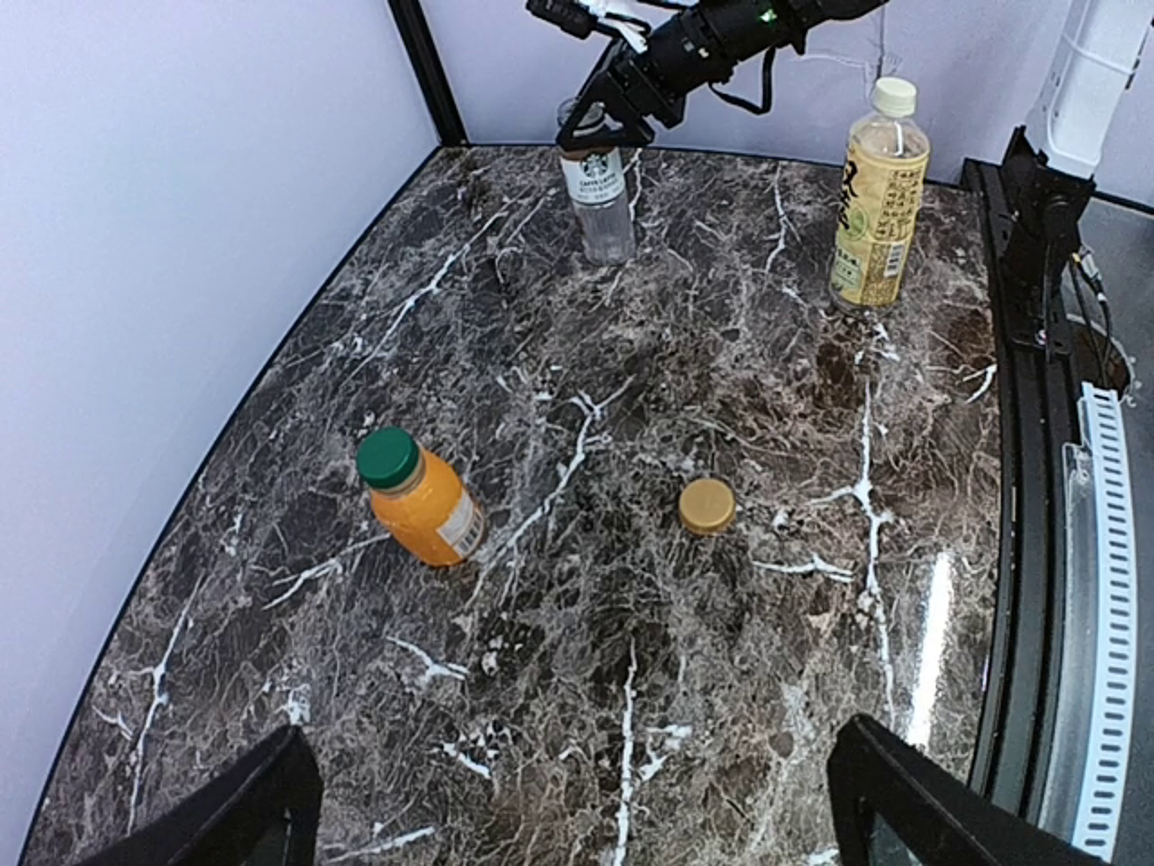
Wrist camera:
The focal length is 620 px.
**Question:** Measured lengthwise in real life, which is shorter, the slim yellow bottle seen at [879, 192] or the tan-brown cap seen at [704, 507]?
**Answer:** The tan-brown cap

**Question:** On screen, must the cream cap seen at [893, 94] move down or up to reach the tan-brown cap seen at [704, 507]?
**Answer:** Down

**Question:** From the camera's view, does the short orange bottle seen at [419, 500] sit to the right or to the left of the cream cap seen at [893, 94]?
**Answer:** Left

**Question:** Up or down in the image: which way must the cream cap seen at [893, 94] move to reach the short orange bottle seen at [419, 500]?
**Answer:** Down

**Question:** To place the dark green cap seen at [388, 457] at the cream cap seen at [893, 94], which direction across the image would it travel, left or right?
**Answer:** Right

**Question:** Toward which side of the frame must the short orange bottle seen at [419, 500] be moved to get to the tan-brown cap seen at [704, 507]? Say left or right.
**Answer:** Right

